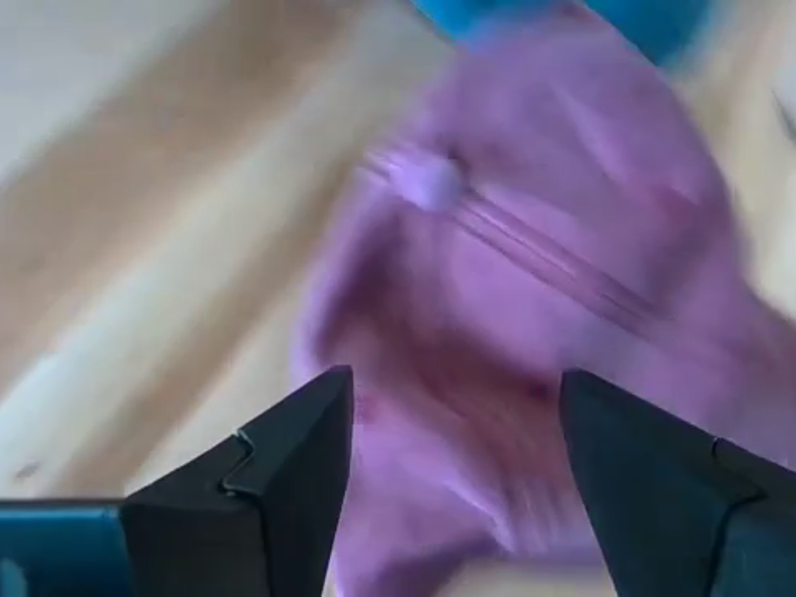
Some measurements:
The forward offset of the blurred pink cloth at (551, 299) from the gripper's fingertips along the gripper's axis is 0.055m.
